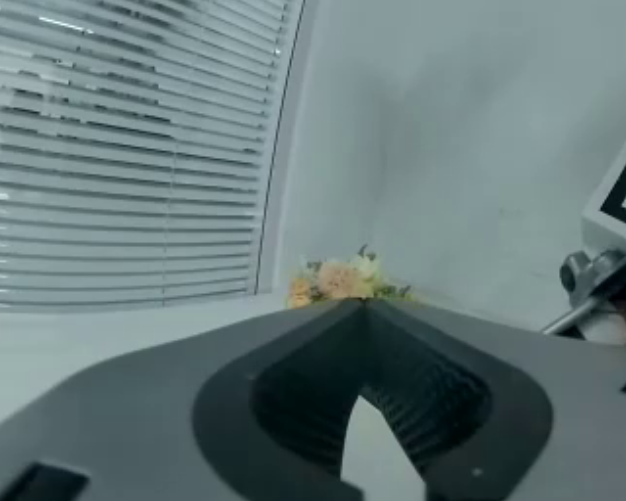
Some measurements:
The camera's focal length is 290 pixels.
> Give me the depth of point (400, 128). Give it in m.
0.650 metres
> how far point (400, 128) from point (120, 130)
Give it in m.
0.581 metres
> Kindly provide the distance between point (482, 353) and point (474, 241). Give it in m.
0.575 metres
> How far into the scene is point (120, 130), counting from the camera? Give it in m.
0.370 metres
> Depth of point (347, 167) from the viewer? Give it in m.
0.619 metres
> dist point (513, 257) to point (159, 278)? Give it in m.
0.626 metres
